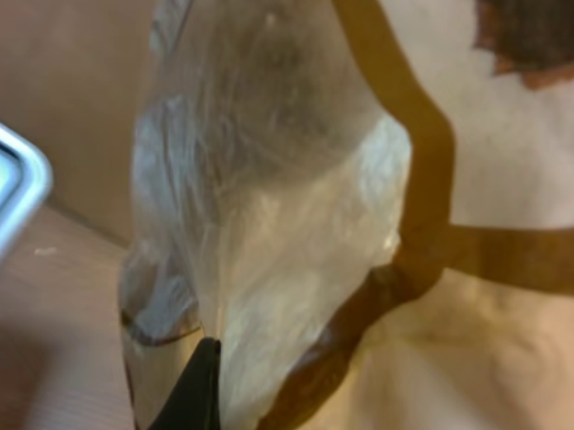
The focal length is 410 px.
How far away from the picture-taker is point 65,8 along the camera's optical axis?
21.5 cm

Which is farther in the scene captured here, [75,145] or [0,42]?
[75,145]

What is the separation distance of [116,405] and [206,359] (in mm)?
251

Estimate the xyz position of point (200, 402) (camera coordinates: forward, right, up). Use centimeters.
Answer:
(6.3, -1.4, -2.9)

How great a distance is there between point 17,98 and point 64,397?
0.20 metres

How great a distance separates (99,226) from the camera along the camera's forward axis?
33.5cm

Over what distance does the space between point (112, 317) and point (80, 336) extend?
0.03 meters

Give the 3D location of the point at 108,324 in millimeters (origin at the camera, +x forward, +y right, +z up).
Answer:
(303, -136, -83)

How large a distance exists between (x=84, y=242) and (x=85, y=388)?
111 mm

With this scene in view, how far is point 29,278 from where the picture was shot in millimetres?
278

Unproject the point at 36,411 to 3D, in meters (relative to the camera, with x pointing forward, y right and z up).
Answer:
(0.245, -0.158, -0.124)

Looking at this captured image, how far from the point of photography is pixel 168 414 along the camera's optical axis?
60mm

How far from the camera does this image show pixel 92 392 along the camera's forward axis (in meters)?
0.27

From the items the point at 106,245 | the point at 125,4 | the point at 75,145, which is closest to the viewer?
the point at 125,4

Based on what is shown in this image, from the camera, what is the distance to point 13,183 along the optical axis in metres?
0.22

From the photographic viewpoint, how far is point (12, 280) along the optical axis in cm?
26.9

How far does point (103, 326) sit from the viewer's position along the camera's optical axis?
299mm

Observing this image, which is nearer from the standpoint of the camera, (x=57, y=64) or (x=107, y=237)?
(x=57, y=64)

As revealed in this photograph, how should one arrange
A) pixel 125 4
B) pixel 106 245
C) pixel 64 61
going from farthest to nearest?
pixel 106 245 → pixel 64 61 → pixel 125 4

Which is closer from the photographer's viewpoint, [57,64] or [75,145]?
[57,64]

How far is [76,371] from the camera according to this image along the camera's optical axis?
273 mm

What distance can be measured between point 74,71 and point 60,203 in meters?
0.12

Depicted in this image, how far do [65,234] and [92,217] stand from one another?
26mm
